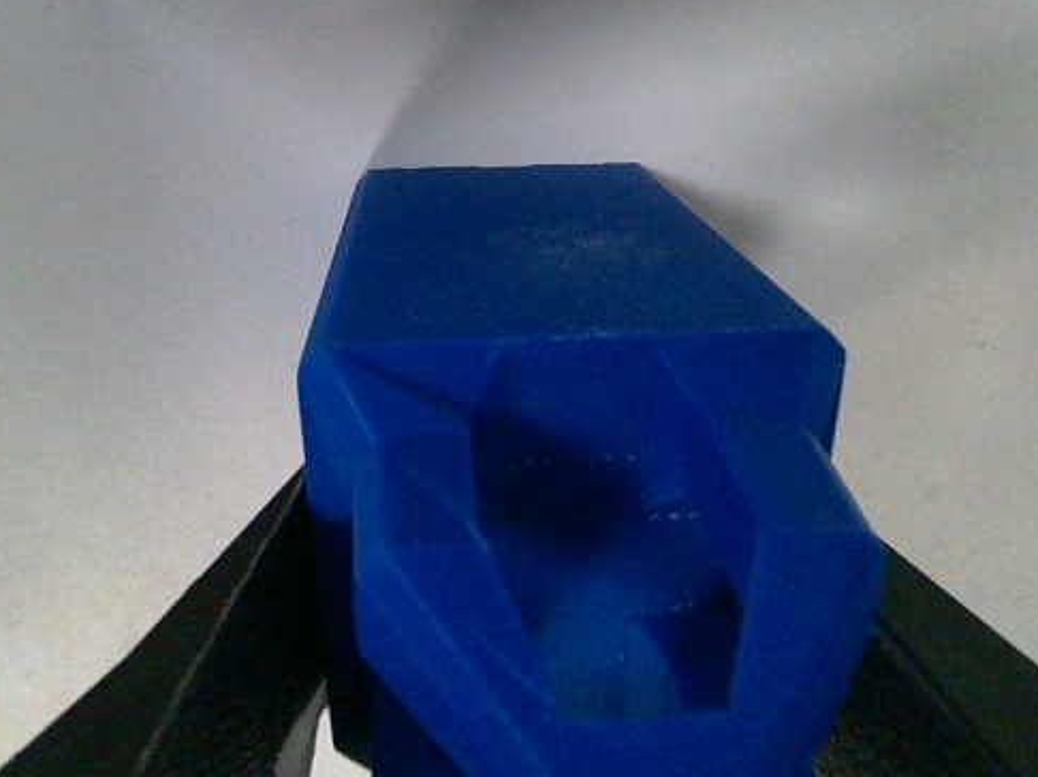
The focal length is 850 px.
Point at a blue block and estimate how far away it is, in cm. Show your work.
Location: (603, 562)
Edge pixels: (308, 470), (834, 470)
Span in pixels = 834 - 308 = 526 px
Physical span ≈ 4.4 cm
Depth = focal length * physical span / span in pixels = 850 * 4.4 / 526 = 7.1 cm
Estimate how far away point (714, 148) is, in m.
0.137
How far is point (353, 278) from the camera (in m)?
0.086
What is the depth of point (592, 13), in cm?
13.0
